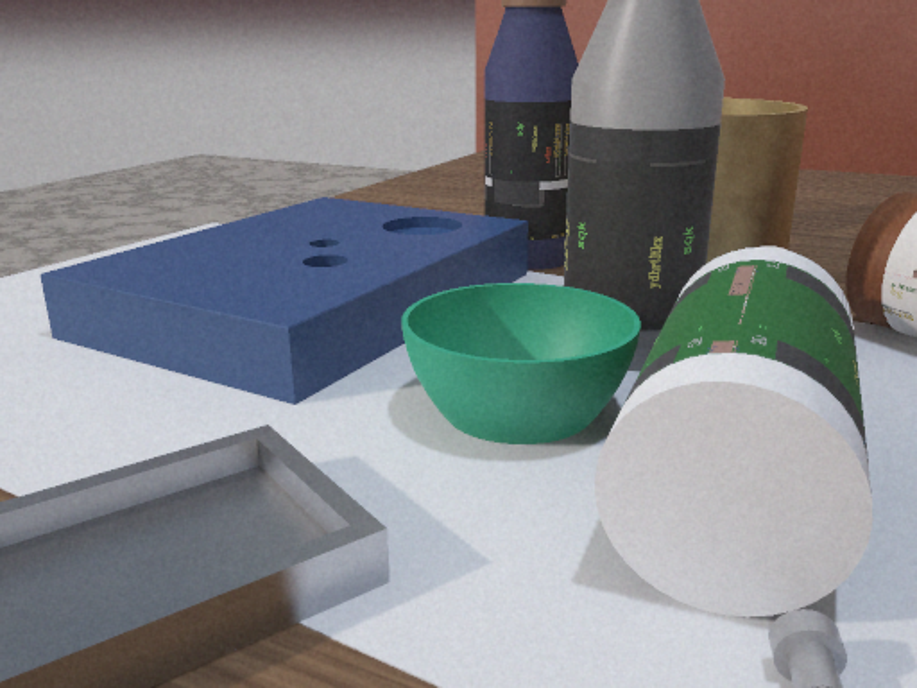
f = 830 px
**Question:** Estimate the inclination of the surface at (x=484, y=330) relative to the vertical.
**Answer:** 22°.

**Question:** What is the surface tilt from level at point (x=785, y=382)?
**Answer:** 18°.

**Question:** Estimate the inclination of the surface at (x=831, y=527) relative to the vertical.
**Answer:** 0°.

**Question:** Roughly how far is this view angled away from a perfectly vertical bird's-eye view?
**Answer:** 69°.

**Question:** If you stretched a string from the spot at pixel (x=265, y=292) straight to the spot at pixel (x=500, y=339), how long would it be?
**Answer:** 0.083 m.

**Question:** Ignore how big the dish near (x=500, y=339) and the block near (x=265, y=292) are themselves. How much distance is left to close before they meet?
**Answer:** 0.028 m.

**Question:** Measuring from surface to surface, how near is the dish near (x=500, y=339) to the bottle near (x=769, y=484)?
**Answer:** 0.006 m.

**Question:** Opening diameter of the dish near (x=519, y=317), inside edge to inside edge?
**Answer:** 0.067 m.

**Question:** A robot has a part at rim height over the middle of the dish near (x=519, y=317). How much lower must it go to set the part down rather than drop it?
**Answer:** 0.026 m.

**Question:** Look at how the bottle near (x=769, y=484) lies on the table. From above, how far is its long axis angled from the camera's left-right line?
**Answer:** 68°.

